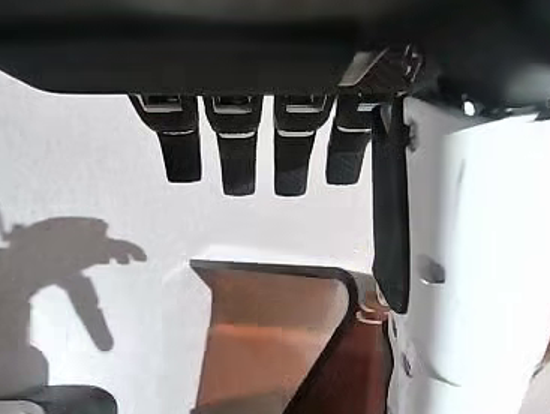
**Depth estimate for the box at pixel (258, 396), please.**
25.4 inches

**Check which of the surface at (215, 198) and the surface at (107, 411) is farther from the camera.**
The surface at (215, 198)

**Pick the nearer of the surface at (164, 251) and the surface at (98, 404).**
The surface at (98, 404)

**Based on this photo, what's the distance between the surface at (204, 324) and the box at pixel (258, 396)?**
4.8 inches

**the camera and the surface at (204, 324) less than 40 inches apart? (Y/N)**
Y

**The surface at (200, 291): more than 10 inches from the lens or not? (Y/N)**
Y

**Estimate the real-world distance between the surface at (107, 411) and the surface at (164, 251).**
7.9 inches

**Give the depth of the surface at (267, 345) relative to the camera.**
26.3 inches

